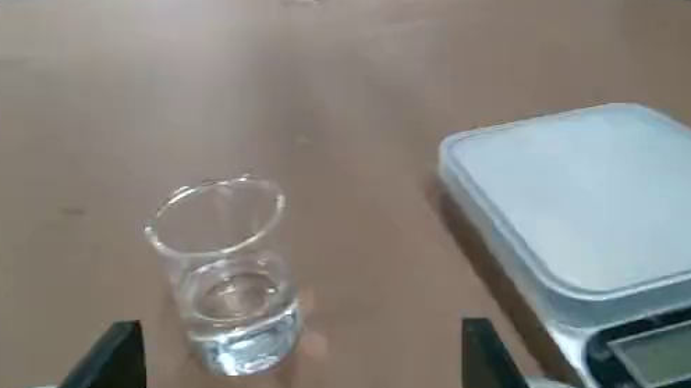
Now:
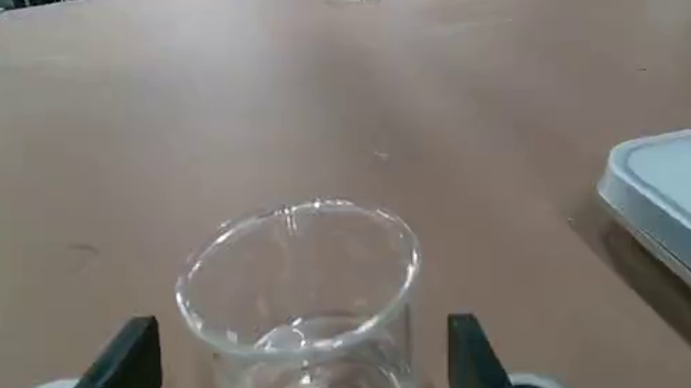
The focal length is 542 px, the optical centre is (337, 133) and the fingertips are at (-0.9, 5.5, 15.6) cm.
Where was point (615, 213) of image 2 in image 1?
[442, 187]
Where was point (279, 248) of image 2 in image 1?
[216, 206]
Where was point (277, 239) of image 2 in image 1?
[215, 201]
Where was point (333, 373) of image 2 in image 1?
[246, 287]
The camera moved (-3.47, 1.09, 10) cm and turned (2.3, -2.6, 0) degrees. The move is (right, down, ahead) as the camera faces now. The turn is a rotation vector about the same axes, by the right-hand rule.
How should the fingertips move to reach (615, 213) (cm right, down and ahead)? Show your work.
Same point in image 1: (442, 187)
Lens distortion: small
Corrected for the turn = (442, 187) rotated by (-2.3, 2.6, 0) degrees = (468, 210)
Shift in x = 468 - 615 = -147 px
Pixels from centre = 468 - 337 = 131 px
Depth = (focal length * move right - pixels from centre * move ahead) / shift = (542 * (-3.47) - 131 * 10) / (-147) = (-1880.74 - 1310) / (-147) = -3190.74 / (-147) = 21.7 cm
Right of the camera = (x - centre x) * depth / focal length = (615 - 337) * 21.7 / 542 = 11.1 cm
Down from the camera = (y - centre y) * depth / focal length = (213 - 133) * 21.7 / 542 = 3.2 cm
Offset = (right, down, depth) - fingertips = (11.1, 3.2, 21.7) - (-0.9, 5.5, 15.6) = (12.0, -2.3, 6.1) cm
Between the fingers? no
